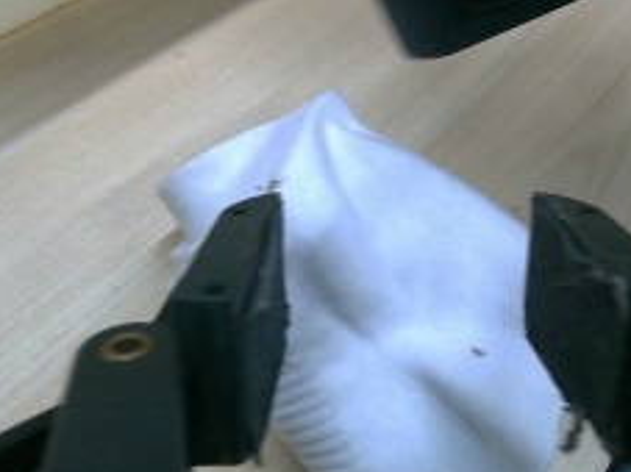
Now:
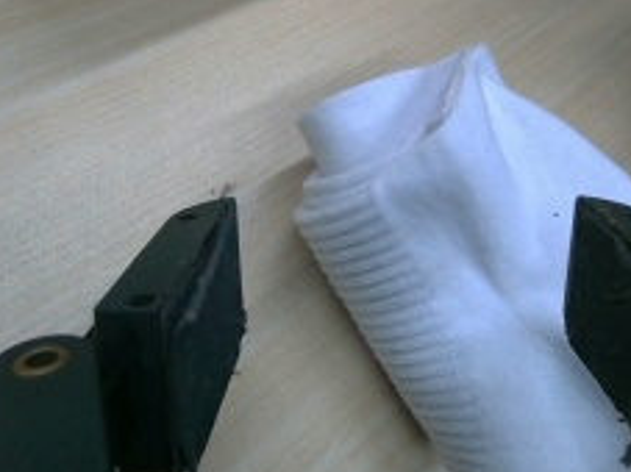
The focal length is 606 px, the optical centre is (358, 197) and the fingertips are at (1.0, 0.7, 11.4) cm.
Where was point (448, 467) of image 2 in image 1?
out of view
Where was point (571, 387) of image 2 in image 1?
[443, 419]
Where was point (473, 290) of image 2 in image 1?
[335, 338]
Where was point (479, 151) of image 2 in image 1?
[326, 199]
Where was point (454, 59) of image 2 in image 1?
[302, 110]
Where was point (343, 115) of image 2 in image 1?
[197, 182]
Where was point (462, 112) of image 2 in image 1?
[309, 161]
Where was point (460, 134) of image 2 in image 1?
[307, 184]
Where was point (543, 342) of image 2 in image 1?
[410, 379]
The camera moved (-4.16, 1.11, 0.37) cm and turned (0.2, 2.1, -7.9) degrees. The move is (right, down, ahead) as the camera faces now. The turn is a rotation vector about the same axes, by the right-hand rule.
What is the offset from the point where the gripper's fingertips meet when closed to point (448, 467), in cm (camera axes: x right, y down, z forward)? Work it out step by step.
In image 1: out of view, so can't triangulate
Estimated depth ≈ 14.1 cm
Right of the camera = (x - centre x) * depth / focal length = (448 - 358) * 14.1 / 606 = 2.1 cm
Down from the camera = (y - centre y) * depth / focal length = (467 - 197) * 14.1 / 606 = 6.3 cm
From the fingertips = (right, down, depth) - fingertips = (2.1, 6.3, 14.1) - (1.0, 0.7, 11.4) = (1.1, 5.6, 2.7) cm
If I closed now, would that point be between the fingertips? no
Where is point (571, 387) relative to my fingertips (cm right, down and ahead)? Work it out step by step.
In image 1: (443, 419)
Lens distortion: small
With the camera's turn undone = (443, 419) rotated by (-0.2, -2.1, 7.9) degrees = (389, 429)
Shift in x = 389 - 571 = -182 px
Pixels from centre = 389 - 358 = 31 px
Depth = (focal length * move right - pixels from centre * move ahead) / shift = (606 * (-4.16) - 31 * 0.37) / (-182) = (-2520.96 - 11.47) / (-182) = -2532.43 / (-182) = 13.9 cm
Right of the camera = (x - centre x) * depth / focal length = (571 - 358) * 13.9 / 606 = 4.9 cm
Down from the camera = (y - centre y) * depth / focal length = (387 - 197) * 13.9 / 606 = 4.4 cm
From the fingertips = (right, down, depth) - fingertips = (4.9, 4.4, 13.9) - (1.0, 0.7, 11.4) = (3.9, 3.7, 2.5) cm
If I closed now, would that point be between the fingertips? no
